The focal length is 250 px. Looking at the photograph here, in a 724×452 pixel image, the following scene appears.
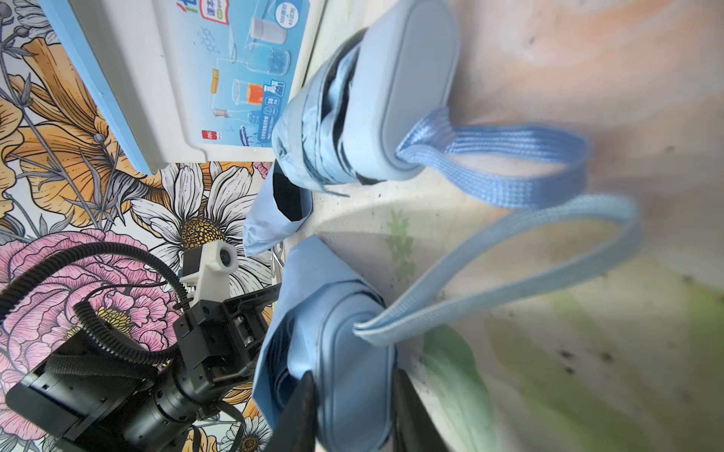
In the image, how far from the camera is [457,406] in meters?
0.10

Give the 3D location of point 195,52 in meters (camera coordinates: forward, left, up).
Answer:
(0.216, 0.137, 0.147)

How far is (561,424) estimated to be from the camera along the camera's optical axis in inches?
2.76

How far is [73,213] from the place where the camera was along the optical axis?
0.43 metres

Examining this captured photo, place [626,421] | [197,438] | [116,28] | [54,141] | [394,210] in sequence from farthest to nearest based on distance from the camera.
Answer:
[197,438] > [54,141] > [116,28] > [394,210] > [626,421]

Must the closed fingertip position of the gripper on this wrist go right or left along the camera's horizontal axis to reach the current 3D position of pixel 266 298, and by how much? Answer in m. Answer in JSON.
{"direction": "left", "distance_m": 0.091}

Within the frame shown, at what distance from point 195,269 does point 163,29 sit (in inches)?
7.76

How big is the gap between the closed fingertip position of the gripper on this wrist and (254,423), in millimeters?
639

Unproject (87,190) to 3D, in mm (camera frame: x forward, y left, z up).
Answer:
(434, 459, 74)

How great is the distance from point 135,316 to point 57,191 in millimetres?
231

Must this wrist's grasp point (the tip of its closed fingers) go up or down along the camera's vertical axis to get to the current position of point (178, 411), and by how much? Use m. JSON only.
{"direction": "down", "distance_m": 0.093}

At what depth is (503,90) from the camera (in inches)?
3.02

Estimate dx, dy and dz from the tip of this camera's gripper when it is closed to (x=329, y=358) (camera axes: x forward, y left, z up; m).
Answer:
(-0.014, 0.009, 0.014)

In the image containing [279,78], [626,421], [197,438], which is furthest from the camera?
[197,438]

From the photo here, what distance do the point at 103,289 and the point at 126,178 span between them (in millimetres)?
190

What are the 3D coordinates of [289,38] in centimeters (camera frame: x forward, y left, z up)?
(22.6, 5.9, 16.5)

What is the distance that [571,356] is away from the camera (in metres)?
0.07

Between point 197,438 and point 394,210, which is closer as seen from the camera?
point 394,210

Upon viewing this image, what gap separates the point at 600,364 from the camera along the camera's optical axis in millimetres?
62

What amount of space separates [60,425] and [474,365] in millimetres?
304

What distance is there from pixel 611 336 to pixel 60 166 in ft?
2.17

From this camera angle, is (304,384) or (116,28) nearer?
(304,384)

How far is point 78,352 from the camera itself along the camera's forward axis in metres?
0.20

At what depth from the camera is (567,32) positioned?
0.06 m

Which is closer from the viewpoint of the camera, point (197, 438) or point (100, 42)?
point (100, 42)

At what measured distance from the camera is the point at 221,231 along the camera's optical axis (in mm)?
540

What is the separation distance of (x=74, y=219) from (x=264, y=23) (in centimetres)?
47.6
